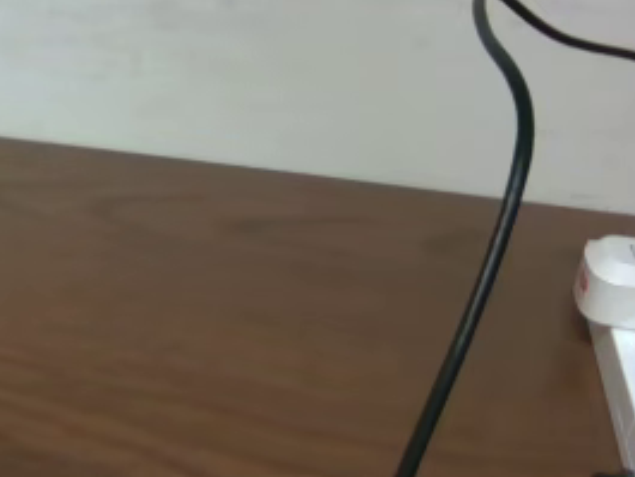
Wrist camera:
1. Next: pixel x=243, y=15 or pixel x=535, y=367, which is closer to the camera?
It's pixel x=535, y=367.
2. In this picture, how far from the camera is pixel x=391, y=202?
Maybe 593 mm.
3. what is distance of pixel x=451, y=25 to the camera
Estimated at 576 mm.
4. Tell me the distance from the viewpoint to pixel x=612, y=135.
Close to 598 mm.
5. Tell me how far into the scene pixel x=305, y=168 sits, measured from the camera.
Its depth is about 635 mm.
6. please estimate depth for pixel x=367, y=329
About 440 mm.
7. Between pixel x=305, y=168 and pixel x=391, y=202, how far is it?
It's about 82 mm.
